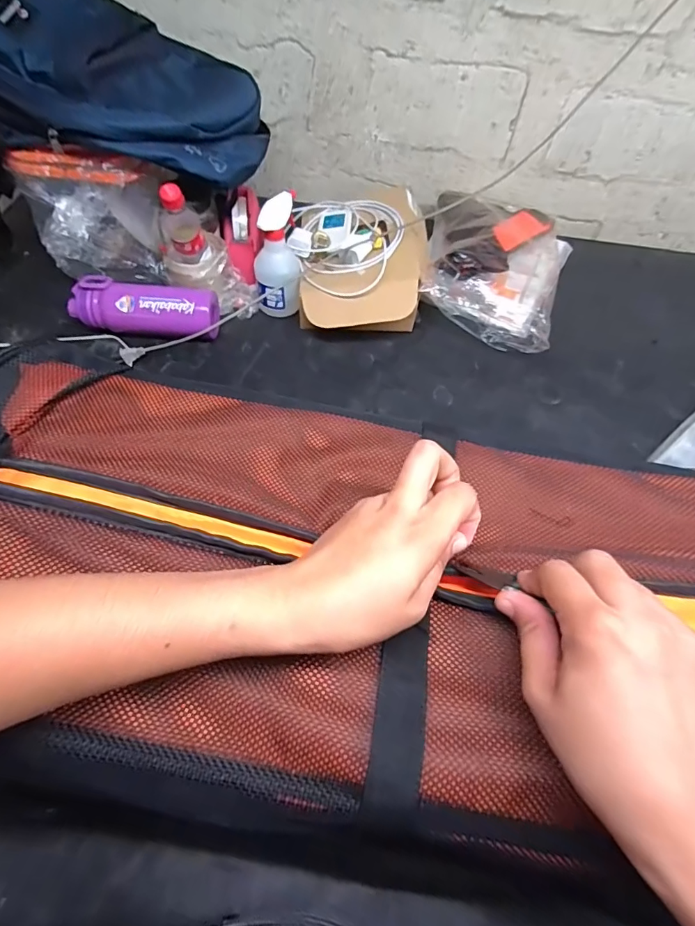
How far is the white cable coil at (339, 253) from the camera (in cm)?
82.0
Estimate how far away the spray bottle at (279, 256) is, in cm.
77.1
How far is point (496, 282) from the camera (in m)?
0.794
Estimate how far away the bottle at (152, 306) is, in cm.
75.3
